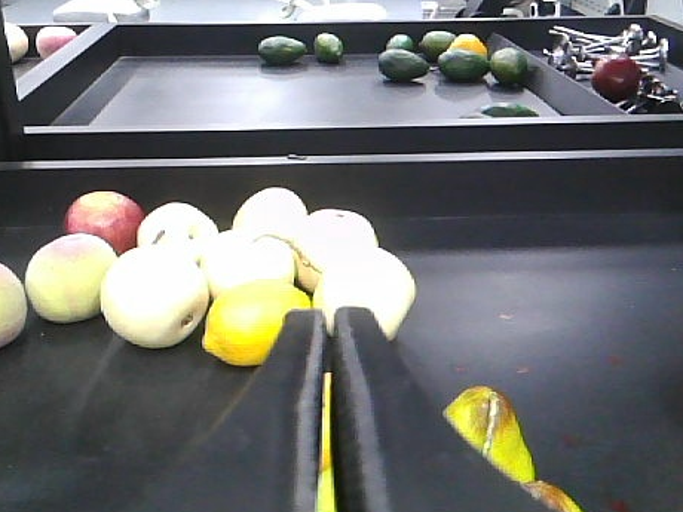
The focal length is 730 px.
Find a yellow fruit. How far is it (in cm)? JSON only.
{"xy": [245, 316], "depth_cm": 56.7}
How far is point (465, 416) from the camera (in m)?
0.416
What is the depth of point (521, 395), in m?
0.552
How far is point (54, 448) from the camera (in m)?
0.508
